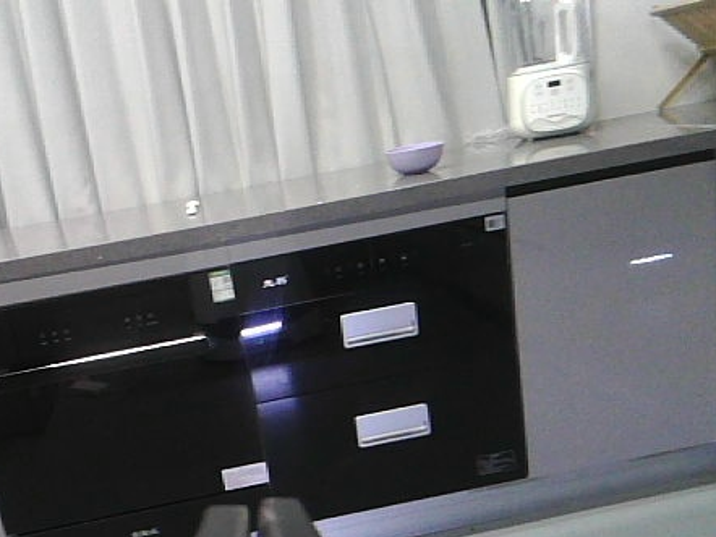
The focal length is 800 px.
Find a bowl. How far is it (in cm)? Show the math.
Position in the image: (412, 160)
Opposite edges: (389, 163), (441, 154)
Apparent size = sqrt((441 - 389)**2 + (163 - 154)**2) = 53 px
True size ~ 11.4 cm
Distance from the camera = focal length * true size / apparent size = 800 * 11.4 / 53 = 172.1 cm
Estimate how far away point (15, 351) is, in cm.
162.3
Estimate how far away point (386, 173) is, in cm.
186.9
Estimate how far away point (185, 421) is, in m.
1.708
